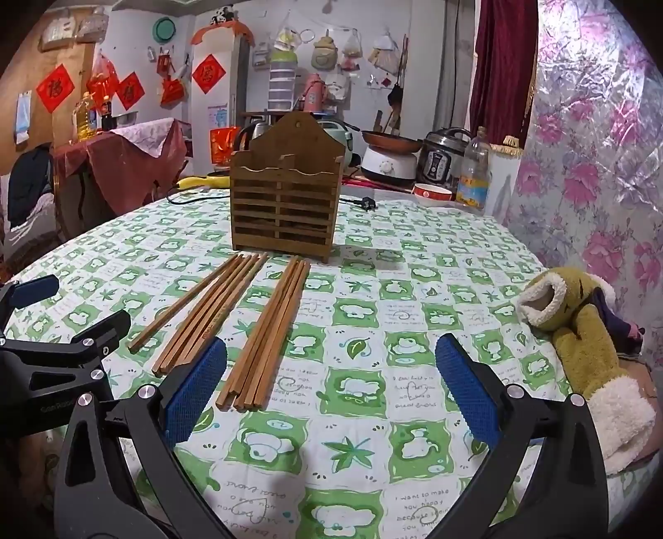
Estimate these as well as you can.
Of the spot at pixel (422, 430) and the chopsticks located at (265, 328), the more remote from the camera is the chopsticks located at (265, 328).
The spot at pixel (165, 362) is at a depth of 6 in.
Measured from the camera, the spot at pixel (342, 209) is 23 in away.
